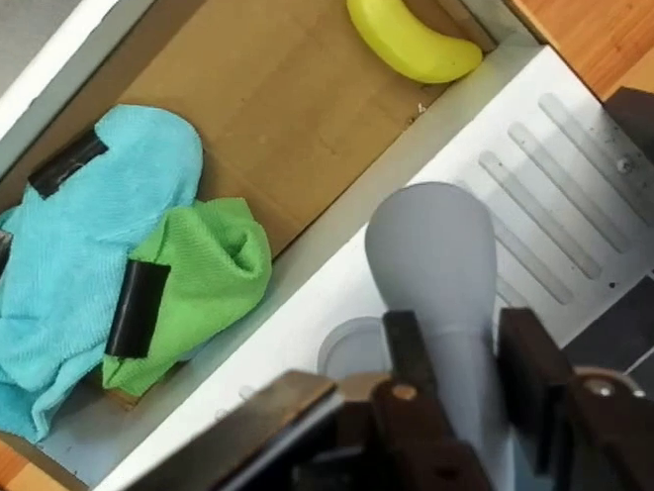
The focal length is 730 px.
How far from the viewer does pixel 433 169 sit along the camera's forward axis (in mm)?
336

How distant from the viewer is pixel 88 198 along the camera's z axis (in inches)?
15.91

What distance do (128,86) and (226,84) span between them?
2.09 inches

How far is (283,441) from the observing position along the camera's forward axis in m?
0.109

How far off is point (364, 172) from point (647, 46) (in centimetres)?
17.0

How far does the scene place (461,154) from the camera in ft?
1.096

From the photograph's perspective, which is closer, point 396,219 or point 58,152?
point 396,219

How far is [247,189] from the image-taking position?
434 mm

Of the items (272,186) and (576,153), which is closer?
(576,153)

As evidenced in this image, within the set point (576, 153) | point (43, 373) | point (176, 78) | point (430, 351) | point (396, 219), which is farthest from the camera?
point (176, 78)

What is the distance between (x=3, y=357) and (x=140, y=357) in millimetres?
79

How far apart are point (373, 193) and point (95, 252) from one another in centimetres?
14.3

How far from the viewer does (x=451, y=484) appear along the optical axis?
92mm

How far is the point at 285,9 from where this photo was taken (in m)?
0.401

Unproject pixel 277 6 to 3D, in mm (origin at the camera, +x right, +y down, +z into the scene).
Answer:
(-27, -129, 400)

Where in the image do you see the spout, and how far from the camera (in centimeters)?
(431,240), 17.6 centimeters

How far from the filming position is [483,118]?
1.081 ft

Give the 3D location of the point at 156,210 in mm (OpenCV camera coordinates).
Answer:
(-87, -18, 374)
